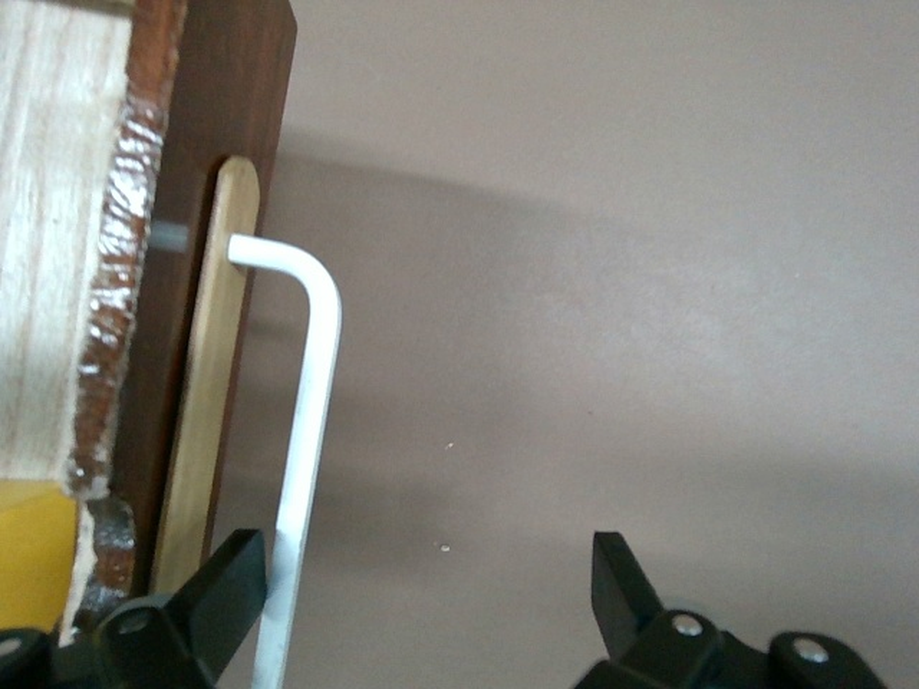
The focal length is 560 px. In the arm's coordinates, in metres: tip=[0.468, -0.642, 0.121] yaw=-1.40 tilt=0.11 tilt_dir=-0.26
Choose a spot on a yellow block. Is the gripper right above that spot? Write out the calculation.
Yellow block: pixel (36, 516)
Spot straight below the gripper: (433, 471)
Offset right in the picture ≈ -0.117 m
Offset up in the picture ≈ 0.015 m (measured in the arm's xy plane; from this camera angle, the point appears below the landing spot)
Picture right, in the arm's axes = (cos(yaw), sin(yaw)) = (cos(-1.40), sin(-1.40)) = (0.170, -0.985)
Picture up, in the arm's axes = (-sin(yaw), cos(yaw)) = (0.985, 0.170)
Move = offset right × picture right + offset up × picture up = -0.117 × (0.170, -0.985) + 0.015 × (0.985, 0.170) = (-0.005, 0.118) m
Goal = tip + move = (0.468, -0.642) + (-0.005, 0.118) = (0.463, -0.524) m
Length of the move = √((-0.005)² + 0.118²) = 0.118 m
Lined up (within 0.02 m)? 0.118 ≥ 0.02, so no
